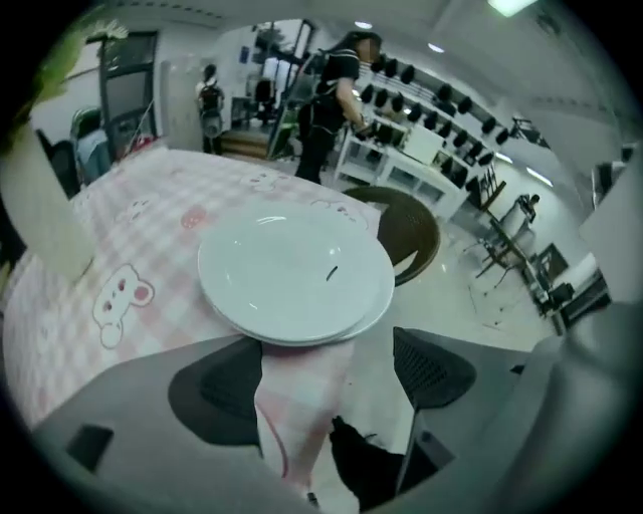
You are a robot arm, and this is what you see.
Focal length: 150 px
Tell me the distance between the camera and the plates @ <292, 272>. about 14.5 centimetres
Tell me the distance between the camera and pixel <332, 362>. about 10.8 centimetres
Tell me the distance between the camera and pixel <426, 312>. about 105.3 centimetres
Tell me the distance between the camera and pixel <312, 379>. about 9.7 centimetres
